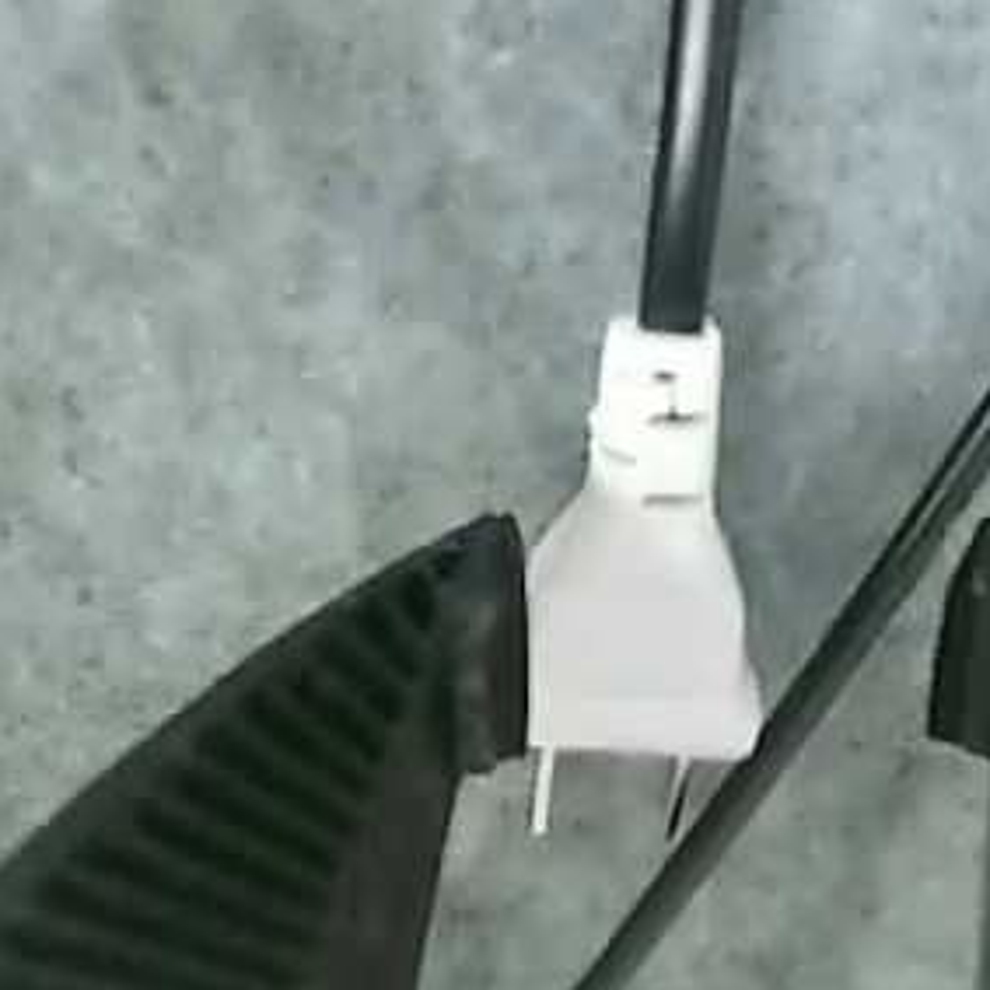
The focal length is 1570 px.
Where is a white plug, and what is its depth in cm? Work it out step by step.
Pixel: (645, 669)
Edges: (628, 319), (646, 753)
Apparent size = √((646 − 628)² + (753 − 319)²) = 434 px
Physical size ≈ 3.9 cm
Distance = focal length × physical size / apparent size = 1570 × 3.9 / 434 = 14.1 cm
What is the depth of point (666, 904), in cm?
16.5
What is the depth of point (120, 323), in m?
0.135
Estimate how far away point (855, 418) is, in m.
0.148
